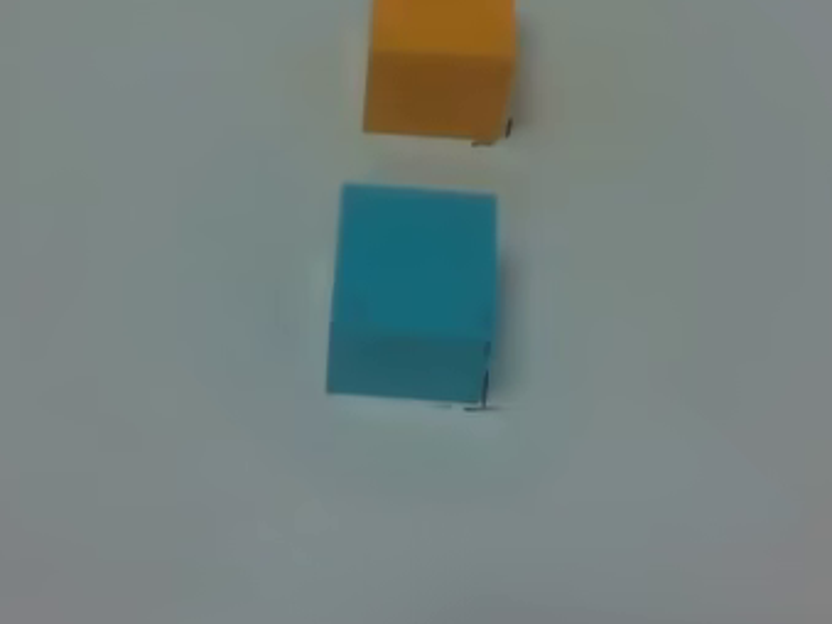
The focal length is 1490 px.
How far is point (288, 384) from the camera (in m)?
0.396
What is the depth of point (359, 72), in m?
0.454
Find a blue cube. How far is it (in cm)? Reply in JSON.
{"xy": [416, 293], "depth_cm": 36.6}
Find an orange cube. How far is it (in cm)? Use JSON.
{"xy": [438, 35], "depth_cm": 41.1}
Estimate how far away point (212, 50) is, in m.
0.456
